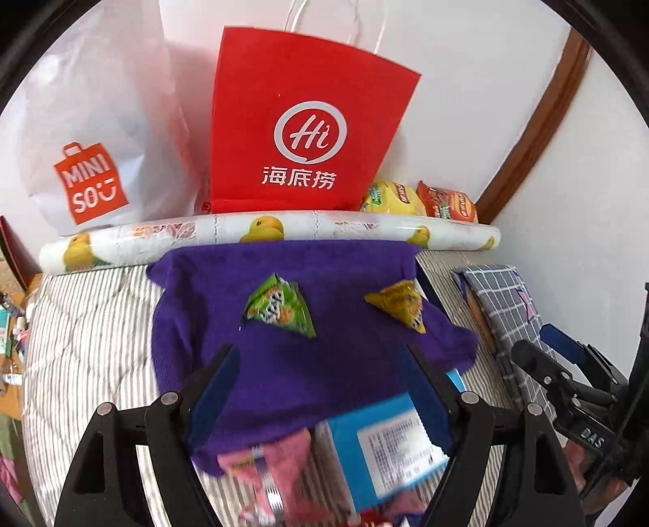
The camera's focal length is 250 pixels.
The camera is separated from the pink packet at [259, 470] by 5.8 in.
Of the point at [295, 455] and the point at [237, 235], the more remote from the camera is the point at [237, 235].
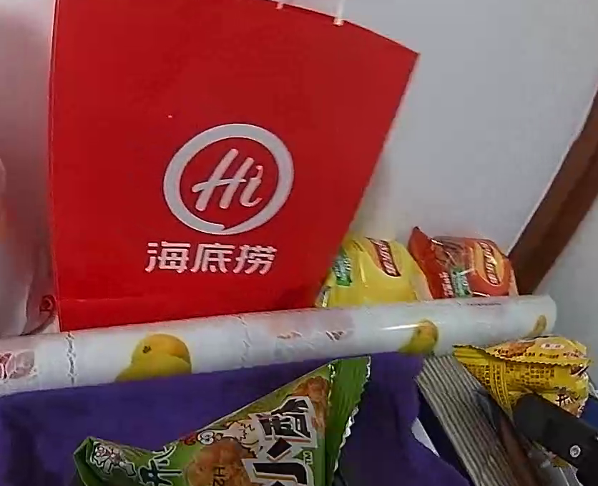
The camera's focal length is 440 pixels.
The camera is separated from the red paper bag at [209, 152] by 10.3 in.
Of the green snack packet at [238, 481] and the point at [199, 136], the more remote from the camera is the point at [199, 136].
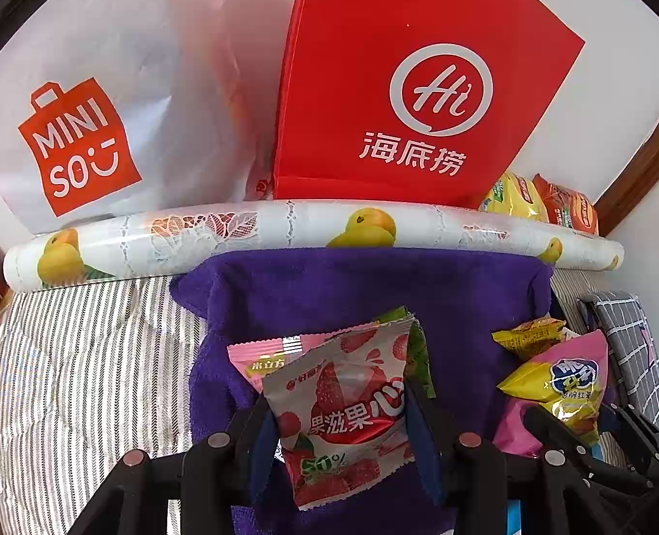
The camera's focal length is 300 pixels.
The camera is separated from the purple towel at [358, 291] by 9.3 in.
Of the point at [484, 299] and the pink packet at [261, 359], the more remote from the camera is the point at [484, 299].
